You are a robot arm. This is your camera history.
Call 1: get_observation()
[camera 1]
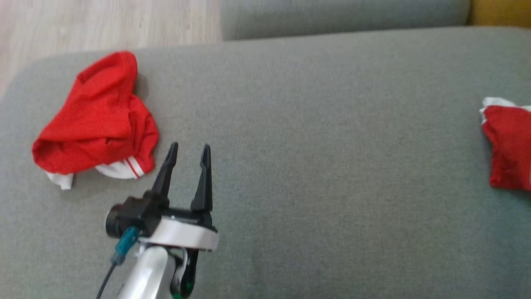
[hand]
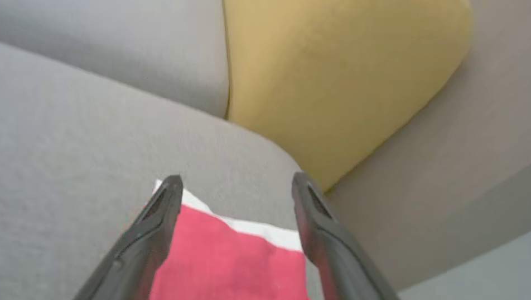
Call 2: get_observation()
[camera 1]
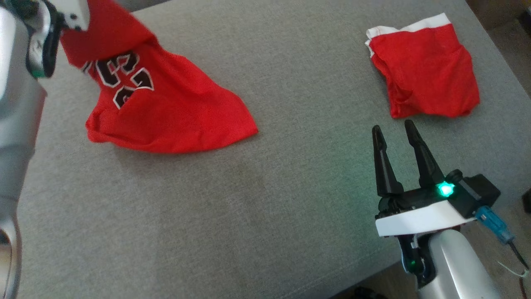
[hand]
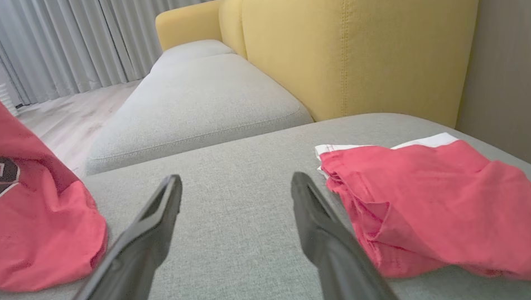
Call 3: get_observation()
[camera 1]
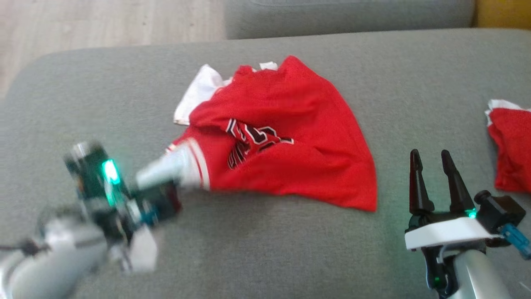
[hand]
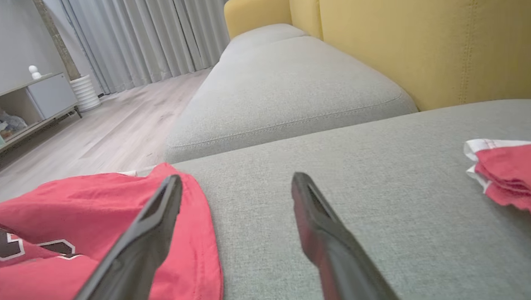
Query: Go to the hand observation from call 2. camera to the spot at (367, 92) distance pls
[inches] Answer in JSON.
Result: {"estimate_in": 23.5}
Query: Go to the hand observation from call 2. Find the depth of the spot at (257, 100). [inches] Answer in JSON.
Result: {"estimate_in": 27.3}
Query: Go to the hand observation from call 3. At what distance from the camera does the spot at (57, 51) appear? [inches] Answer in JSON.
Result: {"estimate_in": 108.5}
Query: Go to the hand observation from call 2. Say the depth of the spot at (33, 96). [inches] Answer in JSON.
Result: {"estimate_in": 122.5}
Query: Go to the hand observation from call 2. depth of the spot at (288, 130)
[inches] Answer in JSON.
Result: {"estimate_in": 18.5}
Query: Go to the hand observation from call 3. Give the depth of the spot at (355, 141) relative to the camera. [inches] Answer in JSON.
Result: {"estimate_in": 14.2}
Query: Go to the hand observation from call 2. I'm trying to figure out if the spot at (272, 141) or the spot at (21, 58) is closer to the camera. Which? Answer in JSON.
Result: {"estimate": "spot at (272, 141)"}
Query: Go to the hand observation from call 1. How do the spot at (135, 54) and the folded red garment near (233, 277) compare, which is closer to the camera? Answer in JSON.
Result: {"estimate": "folded red garment near (233, 277)"}
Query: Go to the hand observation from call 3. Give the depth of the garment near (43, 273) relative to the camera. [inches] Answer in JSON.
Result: {"estimate_in": 7.1}
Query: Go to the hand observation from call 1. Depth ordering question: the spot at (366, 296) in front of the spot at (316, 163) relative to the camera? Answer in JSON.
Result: {"estimate": true}
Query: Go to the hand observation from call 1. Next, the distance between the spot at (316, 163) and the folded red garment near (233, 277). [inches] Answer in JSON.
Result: {"estimate_in": 17.3}
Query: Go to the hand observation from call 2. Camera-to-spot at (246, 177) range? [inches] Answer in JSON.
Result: {"estimate_in": 13.2}
